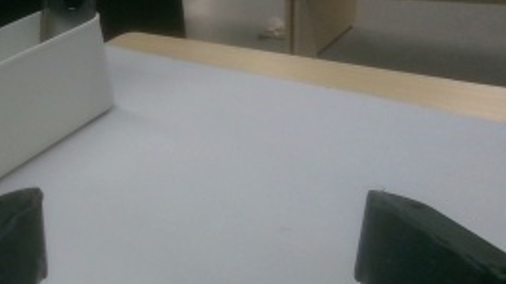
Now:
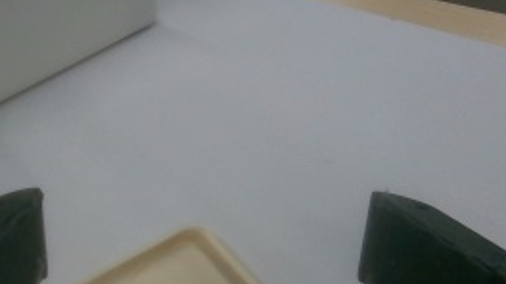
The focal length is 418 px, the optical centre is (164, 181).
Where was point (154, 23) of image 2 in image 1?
[112, 108]
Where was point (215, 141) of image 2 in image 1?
[179, 218]
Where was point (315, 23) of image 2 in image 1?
[259, 97]
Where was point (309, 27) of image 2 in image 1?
[255, 101]
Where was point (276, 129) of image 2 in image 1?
[235, 201]
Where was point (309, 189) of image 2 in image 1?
[271, 257]
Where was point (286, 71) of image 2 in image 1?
[238, 144]
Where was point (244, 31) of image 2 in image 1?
[196, 109]
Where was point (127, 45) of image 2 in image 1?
[88, 130]
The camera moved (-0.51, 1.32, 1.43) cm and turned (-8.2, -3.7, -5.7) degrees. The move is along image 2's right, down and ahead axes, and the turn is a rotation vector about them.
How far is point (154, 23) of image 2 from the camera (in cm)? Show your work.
Same point in image 1: (112, 108)
Lens distortion: small
With the camera's turn undone = (112, 108) rotated by (8.2, 3.7, 5.7) degrees = (149, 41)
Parallax in y = 41 − 23 = 18 px
Pixels from centre = 41 − 181 = -140 px
Depth = (focal length × move down − pixels from centre × move ahead) ÷ parallax = (418 × 1.32 − (-140) × 1.43) ÷ 18 = (551.76 − (-200.2)) ÷ 18 = 751.96 ÷ 18 = 41.8 cm
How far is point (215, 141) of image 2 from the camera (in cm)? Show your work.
Same point in image 1: (179, 218)
Lens distortion: small
With the camera's turn undone = (179, 218) rotated by (8.2, 3.7, 5.7) degrees = (205, 161)
Parallax in y = 161 − 141 = 20 px
Pixels from centre = 161 − 181 = -20 px
Depth = (focal length × move down − pixels from centre × move ahead) ÷ parallax = (418 × 1.32 − (-20) × 1.43) ÷ 20 = (551.76 − (-28.6)) ÷ 20 = 580.36 ÷ 20 = 29.0 cm
